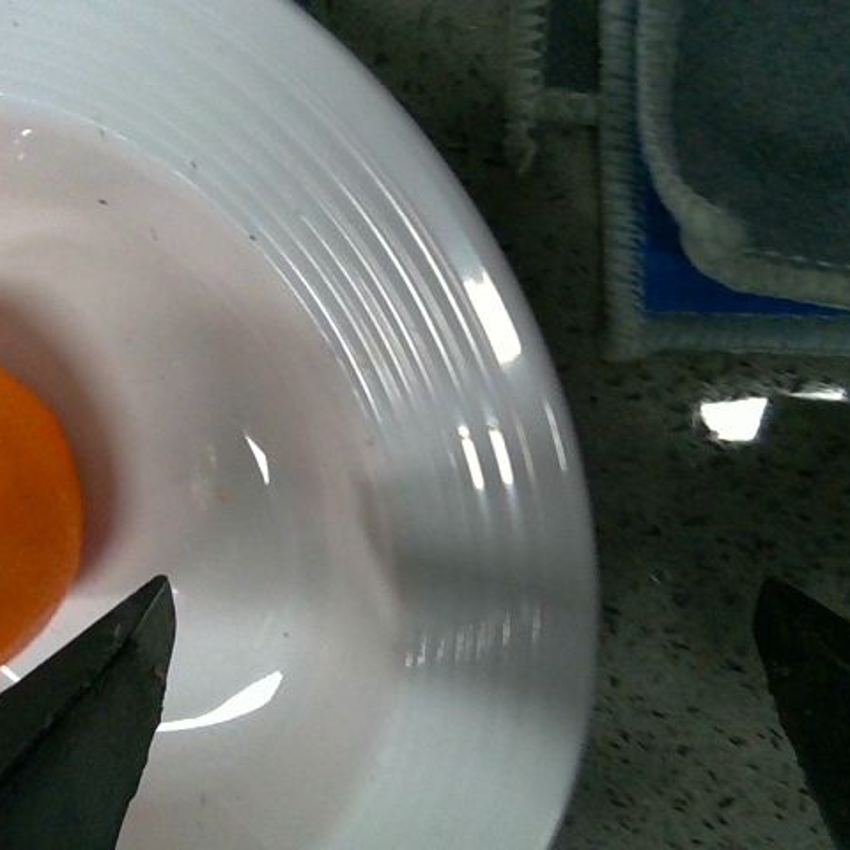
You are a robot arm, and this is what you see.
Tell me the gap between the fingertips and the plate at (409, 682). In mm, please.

24

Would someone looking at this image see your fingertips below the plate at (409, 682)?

no

